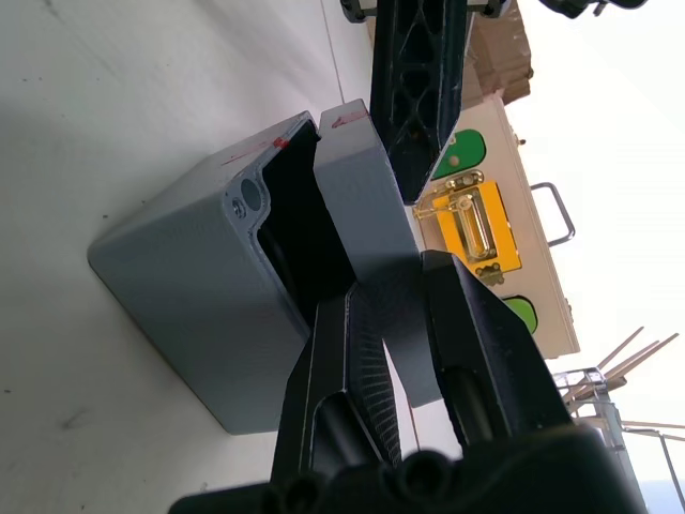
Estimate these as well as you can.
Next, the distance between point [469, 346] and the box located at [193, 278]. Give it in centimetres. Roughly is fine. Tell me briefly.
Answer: ~6cm
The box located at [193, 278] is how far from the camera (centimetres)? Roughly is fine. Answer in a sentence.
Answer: It's roughly 9cm from the lens.
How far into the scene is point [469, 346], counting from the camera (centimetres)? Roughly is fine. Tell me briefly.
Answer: 6cm, roughly.
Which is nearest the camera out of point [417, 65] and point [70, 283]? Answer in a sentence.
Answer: That's point [70, 283].
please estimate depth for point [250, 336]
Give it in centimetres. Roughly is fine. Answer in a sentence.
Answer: Its depth is about 10cm.
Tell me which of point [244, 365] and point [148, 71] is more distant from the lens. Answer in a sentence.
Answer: Point [148, 71] is more distant.
